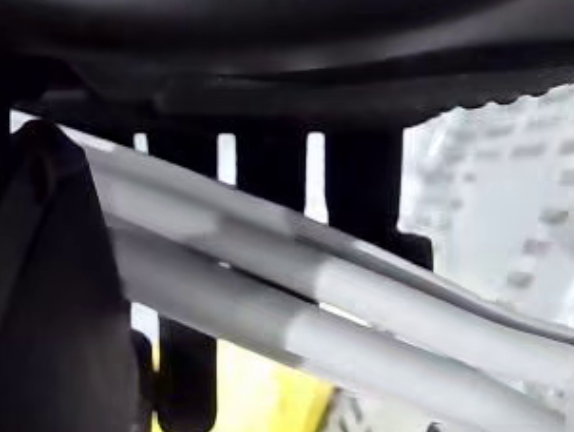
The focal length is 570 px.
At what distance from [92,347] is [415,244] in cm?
6.3

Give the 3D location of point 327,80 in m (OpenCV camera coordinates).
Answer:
(0.004, -0.014, 0.063)

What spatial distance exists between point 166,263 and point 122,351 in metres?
0.015

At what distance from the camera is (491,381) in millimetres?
93

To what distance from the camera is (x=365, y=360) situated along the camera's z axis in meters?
0.090

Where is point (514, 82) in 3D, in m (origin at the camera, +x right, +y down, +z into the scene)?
(0.025, -0.015, 0.071)

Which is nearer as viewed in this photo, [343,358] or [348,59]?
[348,59]

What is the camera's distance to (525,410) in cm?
9.6

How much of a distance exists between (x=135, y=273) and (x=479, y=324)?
0.051m

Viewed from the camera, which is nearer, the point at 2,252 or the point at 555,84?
the point at 2,252

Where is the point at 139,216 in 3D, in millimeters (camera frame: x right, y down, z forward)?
(-22, 0, 84)

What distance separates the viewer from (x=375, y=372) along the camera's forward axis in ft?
0.299

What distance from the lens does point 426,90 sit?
0.068 m

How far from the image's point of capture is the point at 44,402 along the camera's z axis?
5.7 centimetres

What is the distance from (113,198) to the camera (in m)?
0.083

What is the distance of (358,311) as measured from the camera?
0.287ft

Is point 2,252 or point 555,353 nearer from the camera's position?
point 2,252

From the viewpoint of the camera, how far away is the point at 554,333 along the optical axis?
0.092 metres

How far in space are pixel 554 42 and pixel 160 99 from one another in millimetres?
41

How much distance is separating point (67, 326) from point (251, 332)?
0.103 feet

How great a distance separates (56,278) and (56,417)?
0.015m
